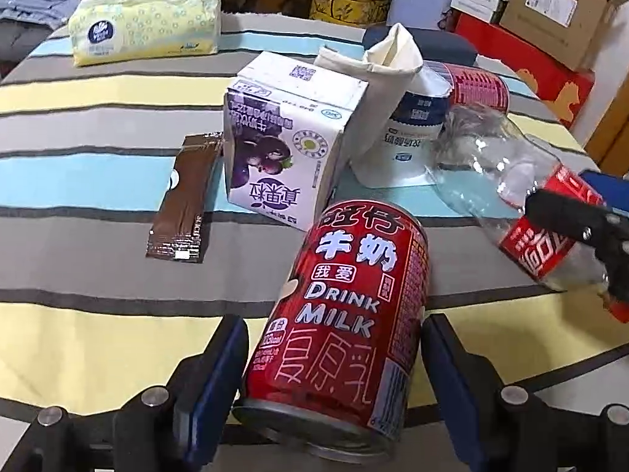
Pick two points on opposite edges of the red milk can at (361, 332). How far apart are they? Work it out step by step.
Physical span ~ 4.4 cm
Edges: (275, 304), (417, 350)
Span in the image = sqrt((417 - 275)**2 + (350 - 304)**2) = 149 px
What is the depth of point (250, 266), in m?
0.162
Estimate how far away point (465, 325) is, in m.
0.164
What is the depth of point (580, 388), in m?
0.148
